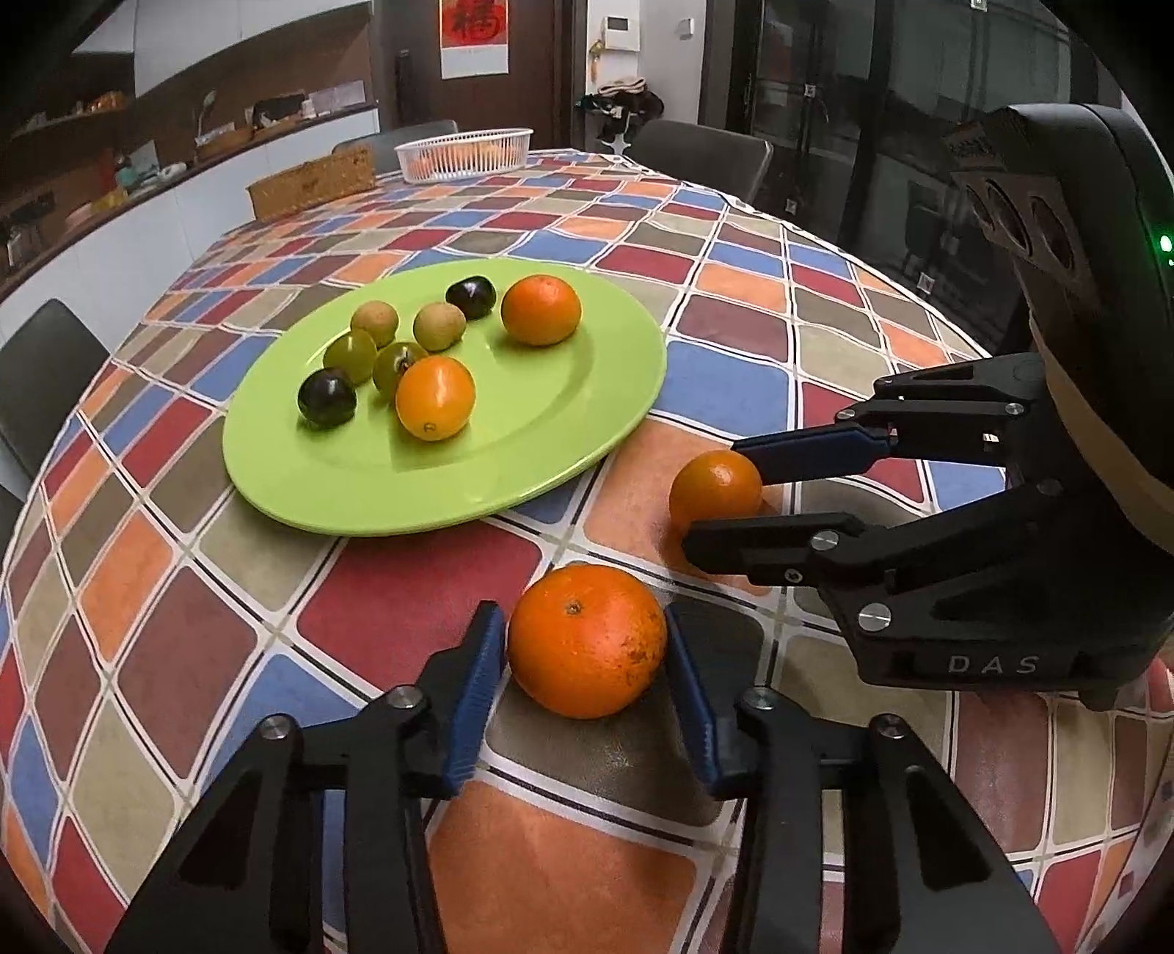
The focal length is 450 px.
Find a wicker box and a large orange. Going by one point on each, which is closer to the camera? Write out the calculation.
Wicker box: pixel (312, 187), depth: about 57.9 cm
Large orange: pixel (587, 638), depth: about 9.8 cm
Compare the depths: 9.8 < 57.9
Closer: large orange
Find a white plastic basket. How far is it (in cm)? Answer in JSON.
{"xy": [464, 152], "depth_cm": 60.3}
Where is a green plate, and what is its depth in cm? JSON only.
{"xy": [557, 439], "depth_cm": 16.2}
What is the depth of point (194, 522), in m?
0.152
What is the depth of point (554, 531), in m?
0.155
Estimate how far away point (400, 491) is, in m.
0.146
